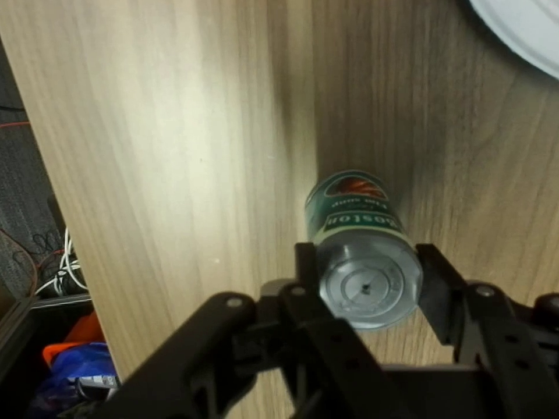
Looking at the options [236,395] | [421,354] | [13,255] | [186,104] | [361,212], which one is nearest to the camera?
[236,395]

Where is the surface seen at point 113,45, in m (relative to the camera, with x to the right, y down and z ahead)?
(-0.070, -0.069, 0.182)

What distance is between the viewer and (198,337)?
103 mm

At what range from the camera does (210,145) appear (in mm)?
202

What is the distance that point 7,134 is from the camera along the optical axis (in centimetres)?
129.1

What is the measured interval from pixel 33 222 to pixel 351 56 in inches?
59.52

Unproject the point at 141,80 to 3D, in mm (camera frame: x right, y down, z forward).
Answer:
(-60, -56, 188)

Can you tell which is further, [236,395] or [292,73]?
[292,73]

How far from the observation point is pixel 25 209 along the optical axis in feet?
4.631

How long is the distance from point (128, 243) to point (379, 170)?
13.6 cm

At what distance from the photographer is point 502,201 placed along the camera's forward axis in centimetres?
21.6

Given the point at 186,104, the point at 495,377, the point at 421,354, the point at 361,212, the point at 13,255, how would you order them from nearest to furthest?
the point at 495,377, the point at 361,212, the point at 186,104, the point at 421,354, the point at 13,255

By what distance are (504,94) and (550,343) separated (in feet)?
0.399

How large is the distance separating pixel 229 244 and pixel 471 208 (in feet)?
0.419

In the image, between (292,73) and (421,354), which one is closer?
(292,73)

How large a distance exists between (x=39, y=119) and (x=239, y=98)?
9.2cm

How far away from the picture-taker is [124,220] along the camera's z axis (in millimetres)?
221

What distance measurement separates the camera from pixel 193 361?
9.4cm

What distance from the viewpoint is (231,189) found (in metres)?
0.213

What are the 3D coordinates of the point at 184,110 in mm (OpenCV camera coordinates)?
(-43, -45, 194)

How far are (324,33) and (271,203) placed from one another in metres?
0.084

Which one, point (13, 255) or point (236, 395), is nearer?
point (236, 395)

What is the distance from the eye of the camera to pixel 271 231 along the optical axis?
0.225m
